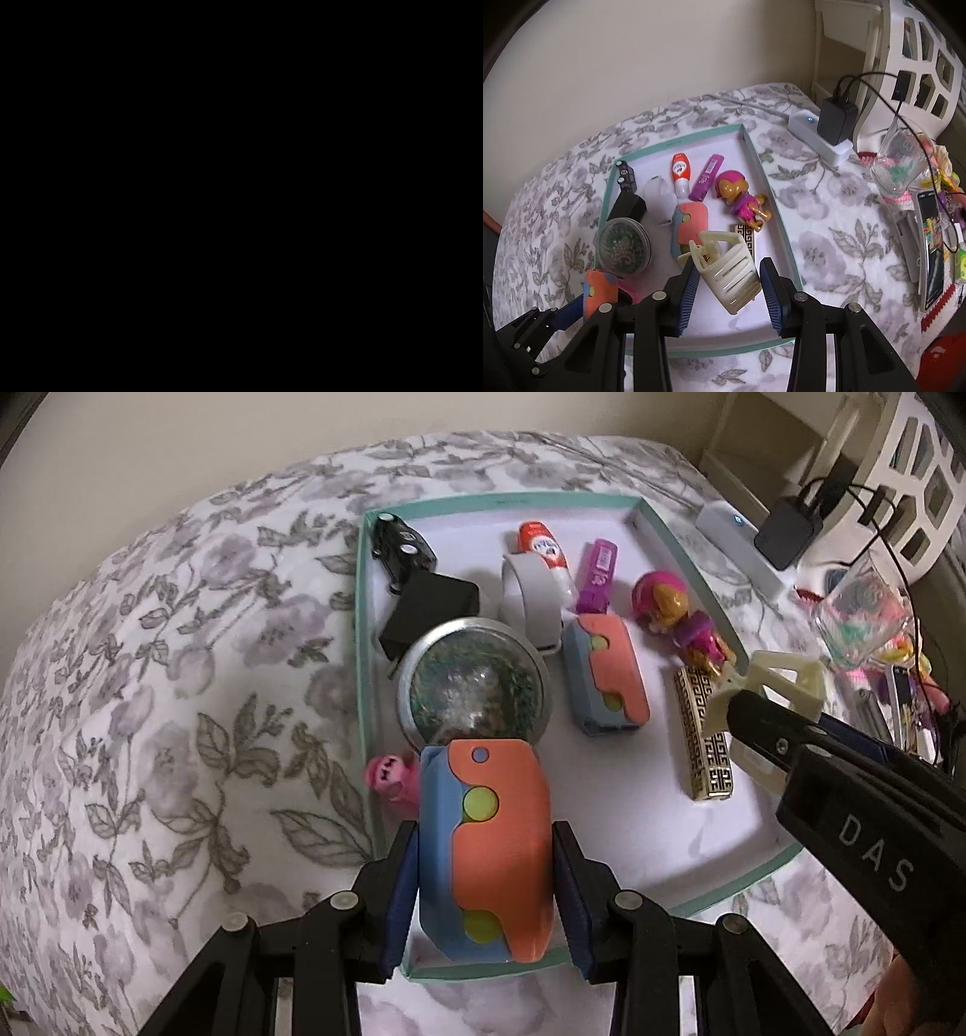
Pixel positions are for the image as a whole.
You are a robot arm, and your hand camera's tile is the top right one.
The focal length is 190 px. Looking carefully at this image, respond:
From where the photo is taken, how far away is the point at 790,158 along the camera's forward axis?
0.263m

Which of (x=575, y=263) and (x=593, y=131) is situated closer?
(x=575, y=263)

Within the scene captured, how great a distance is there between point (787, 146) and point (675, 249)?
22.6 cm

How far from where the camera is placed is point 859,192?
0.220m

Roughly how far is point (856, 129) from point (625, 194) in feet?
1.276

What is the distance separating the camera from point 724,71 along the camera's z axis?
37.7cm

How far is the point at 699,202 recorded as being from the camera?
0.712 feet

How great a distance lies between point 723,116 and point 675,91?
0.626 feet

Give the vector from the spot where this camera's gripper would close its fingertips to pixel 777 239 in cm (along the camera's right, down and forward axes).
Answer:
(5.4, -0.6, 7.3)

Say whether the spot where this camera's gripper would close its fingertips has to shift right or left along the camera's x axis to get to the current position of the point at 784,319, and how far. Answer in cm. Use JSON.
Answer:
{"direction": "right", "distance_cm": 2.2}

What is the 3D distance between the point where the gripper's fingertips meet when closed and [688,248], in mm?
77

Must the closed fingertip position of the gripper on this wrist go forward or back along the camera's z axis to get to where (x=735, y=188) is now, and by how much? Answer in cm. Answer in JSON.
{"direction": "forward", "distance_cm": 7.3}

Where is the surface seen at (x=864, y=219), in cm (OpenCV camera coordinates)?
(18.1, 1.0, 20.0)

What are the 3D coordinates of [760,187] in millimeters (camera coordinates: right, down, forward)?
(42, -32, 236)

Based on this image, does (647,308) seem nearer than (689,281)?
Yes

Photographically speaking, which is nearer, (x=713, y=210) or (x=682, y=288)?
(x=682, y=288)

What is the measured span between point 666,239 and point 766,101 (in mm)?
350

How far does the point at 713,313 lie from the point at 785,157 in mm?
235

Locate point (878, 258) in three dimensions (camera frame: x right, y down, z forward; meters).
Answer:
(0.190, 0.058, 0.172)

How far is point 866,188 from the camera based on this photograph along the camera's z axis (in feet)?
0.726

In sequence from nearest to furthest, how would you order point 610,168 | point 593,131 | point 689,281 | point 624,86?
point 689,281 < point 610,168 < point 624,86 < point 593,131

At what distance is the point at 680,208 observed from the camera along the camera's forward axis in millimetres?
216

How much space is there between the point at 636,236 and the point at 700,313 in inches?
4.19

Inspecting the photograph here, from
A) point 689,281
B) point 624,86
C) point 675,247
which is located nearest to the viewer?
point 689,281

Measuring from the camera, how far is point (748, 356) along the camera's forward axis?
0.483ft

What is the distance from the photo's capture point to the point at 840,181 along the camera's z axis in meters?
0.233

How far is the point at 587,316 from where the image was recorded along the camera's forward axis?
112mm
